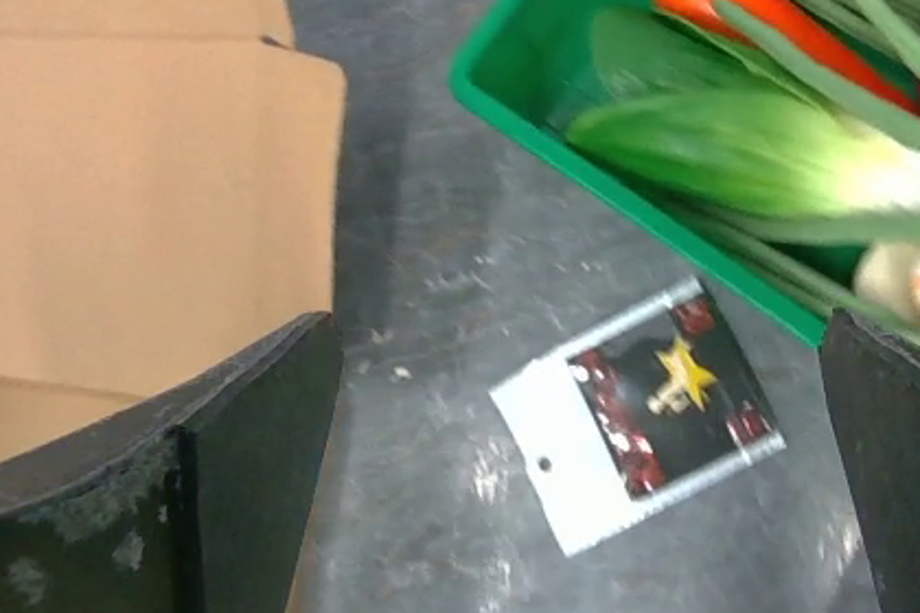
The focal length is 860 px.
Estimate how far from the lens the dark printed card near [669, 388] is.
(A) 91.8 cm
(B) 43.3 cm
B
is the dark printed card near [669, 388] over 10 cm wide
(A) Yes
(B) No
B
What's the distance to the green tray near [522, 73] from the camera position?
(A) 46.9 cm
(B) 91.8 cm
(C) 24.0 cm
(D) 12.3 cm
A
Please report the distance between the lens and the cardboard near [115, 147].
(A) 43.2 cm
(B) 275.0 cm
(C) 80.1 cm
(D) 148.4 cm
A
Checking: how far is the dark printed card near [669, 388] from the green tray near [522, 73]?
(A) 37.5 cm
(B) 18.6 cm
B
